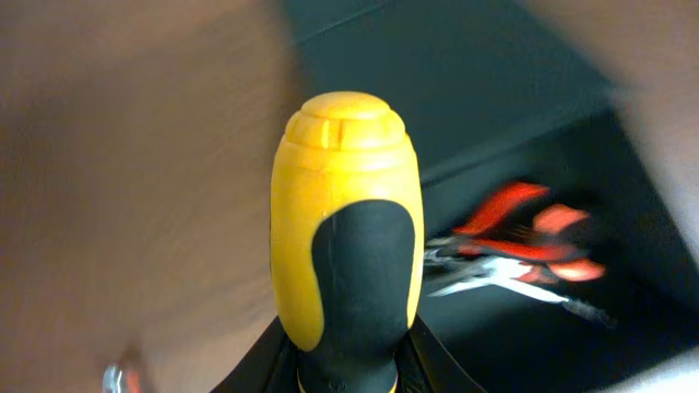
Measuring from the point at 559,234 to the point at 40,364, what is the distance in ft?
1.554

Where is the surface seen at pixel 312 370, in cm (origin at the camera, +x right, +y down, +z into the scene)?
(-0.8, 3.7, 7.6)

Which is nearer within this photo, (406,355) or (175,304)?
(406,355)

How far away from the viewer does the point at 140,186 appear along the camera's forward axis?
316 millimetres

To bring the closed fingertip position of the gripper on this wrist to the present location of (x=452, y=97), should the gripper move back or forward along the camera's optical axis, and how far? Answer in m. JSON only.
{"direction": "forward", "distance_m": 0.162}

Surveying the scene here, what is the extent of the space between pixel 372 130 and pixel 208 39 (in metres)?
0.318

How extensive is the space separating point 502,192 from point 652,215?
10.9 cm

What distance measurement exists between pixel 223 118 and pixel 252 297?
0.161 metres

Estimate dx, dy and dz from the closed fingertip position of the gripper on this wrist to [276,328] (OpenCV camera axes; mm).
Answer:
(-15, -5, -18)

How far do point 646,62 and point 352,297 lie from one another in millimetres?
392

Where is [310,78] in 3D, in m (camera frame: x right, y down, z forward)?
(-0.035, -0.104, 0.309)

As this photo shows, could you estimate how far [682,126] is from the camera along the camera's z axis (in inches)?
12.36

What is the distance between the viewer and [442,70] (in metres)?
0.271

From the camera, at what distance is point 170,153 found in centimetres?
31.6

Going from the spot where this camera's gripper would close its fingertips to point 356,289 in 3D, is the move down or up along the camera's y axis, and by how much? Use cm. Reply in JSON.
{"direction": "up", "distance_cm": 1.7}

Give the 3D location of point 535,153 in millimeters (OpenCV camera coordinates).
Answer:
(165, -39, 314)

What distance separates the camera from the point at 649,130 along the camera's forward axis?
12.36 inches

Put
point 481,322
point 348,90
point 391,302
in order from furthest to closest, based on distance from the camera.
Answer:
1. point 481,322
2. point 348,90
3. point 391,302

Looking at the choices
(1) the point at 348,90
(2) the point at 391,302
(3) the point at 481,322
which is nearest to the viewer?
(2) the point at 391,302

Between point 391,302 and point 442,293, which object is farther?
point 442,293

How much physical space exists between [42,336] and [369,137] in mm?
398

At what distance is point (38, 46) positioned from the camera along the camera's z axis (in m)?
0.320

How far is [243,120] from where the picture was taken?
1.039ft

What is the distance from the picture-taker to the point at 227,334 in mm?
311

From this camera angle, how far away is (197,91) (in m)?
0.318

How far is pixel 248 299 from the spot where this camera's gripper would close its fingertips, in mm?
241
